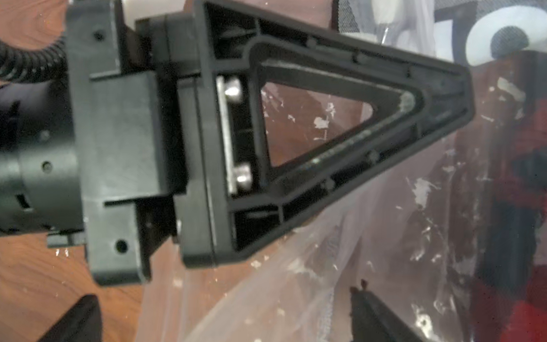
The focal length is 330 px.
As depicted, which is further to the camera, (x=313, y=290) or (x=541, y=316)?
(x=313, y=290)

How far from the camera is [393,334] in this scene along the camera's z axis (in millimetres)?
83

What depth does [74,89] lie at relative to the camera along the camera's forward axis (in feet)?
0.253

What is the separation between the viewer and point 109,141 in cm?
7.8

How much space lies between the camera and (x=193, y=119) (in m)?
0.090

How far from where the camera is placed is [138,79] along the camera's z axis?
78mm

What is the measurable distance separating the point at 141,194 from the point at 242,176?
0.096 ft

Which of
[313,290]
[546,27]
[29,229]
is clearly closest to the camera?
[29,229]

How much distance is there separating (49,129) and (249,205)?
2.63 inches

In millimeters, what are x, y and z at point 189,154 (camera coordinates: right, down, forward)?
(-24, -4, 90)

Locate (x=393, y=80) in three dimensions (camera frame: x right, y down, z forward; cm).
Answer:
(3.7, -2.8, 11.3)

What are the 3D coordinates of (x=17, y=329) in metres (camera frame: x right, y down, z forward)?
(-0.261, 0.152, 0.308)

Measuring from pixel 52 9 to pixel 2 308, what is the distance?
1.139ft

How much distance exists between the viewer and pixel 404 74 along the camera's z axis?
0.115 metres

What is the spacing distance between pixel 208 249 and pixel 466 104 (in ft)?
0.322

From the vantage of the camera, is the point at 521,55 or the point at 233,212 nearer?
the point at 233,212

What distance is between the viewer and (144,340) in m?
0.252

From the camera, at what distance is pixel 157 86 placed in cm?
7.9

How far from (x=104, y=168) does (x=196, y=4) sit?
0.163 feet

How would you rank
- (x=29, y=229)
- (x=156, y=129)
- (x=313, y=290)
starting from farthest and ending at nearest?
(x=313, y=290) > (x=29, y=229) > (x=156, y=129)

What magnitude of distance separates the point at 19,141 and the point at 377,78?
117 millimetres

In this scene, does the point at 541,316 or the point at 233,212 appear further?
the point at 541,316

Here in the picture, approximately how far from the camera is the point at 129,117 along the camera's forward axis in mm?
78
